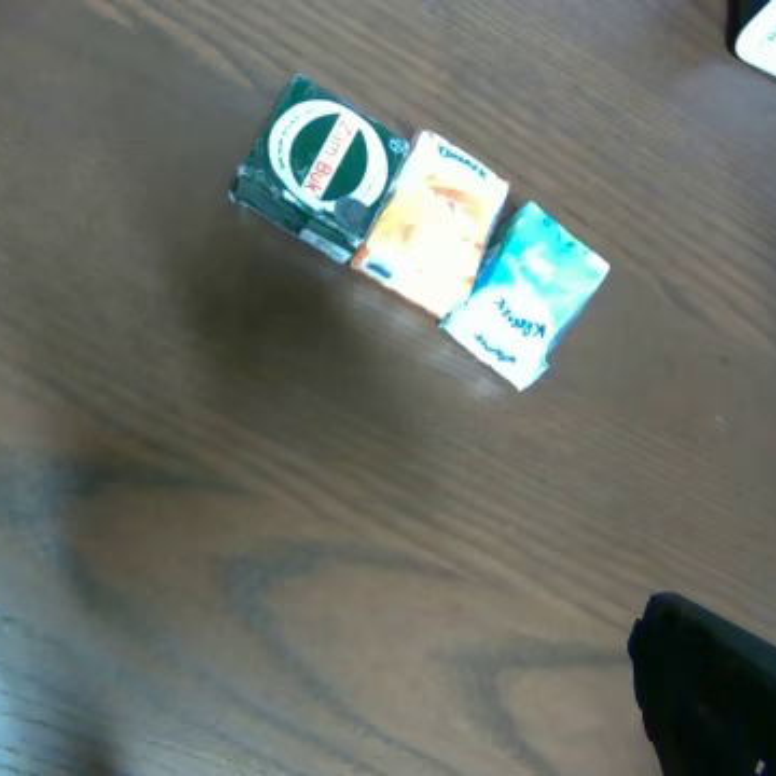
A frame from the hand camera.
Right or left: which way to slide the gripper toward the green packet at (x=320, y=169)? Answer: right
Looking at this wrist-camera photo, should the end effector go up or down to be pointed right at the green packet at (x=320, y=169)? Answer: up
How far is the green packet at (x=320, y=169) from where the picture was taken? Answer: 0.306 m
